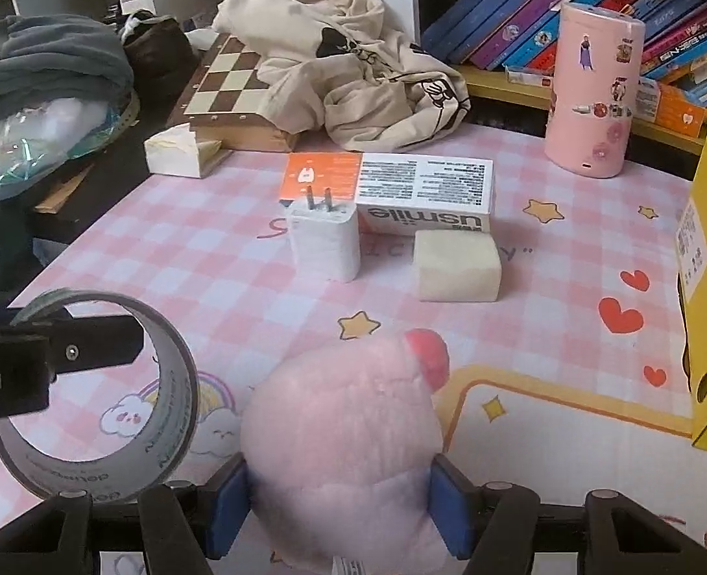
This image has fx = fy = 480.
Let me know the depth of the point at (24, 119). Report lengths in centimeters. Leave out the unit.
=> 40.3
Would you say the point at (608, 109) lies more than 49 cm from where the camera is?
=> nope
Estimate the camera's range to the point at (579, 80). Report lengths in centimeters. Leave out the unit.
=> 38.4
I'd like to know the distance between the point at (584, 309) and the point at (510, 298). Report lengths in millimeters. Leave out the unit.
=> 53
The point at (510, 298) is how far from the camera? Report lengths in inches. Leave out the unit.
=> 12.4
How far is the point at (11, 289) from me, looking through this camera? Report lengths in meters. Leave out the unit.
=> 0.446
